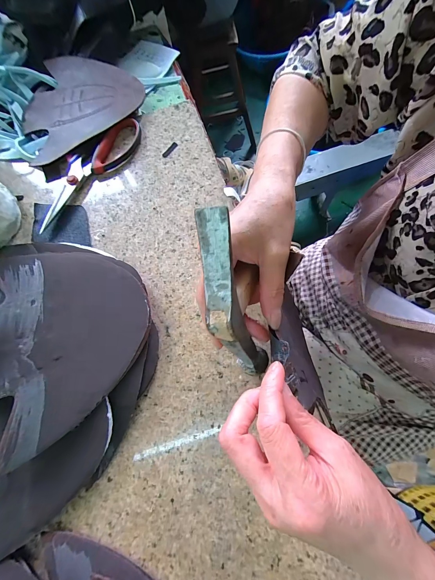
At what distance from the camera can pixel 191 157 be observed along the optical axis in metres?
0.33

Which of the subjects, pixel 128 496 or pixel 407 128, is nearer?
pixel 407 128

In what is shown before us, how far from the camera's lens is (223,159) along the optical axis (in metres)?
0.85

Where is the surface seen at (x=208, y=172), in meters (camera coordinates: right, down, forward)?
(-0.012, -0.149, 0.317)

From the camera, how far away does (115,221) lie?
1.009 feet

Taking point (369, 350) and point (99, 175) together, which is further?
point (99, 175)

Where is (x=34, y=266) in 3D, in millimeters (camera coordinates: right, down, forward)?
(-192, -24, 263)

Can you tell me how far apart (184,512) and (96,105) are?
0.49 m

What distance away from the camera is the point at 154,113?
35.3cm

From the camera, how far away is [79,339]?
235mm

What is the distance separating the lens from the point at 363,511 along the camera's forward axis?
130mm

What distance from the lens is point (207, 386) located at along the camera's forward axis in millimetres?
244

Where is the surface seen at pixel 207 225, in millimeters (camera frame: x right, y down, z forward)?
(-6, -40, 155)

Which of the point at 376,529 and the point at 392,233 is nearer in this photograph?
the point at 376,529

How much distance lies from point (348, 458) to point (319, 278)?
27.6cm

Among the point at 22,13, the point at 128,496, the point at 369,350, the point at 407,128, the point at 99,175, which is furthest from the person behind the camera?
the point at 22,13

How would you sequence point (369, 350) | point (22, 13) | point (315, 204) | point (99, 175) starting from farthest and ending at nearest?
point (315, 204)
point (22, 13)
point (99, 175)
point (369, 350)

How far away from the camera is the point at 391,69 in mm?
194

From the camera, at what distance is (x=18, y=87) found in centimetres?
39.0

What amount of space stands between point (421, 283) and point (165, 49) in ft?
1.62

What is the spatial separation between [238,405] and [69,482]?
0.17m

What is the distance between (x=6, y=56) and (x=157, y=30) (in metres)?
0.24

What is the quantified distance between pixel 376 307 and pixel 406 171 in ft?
0.42
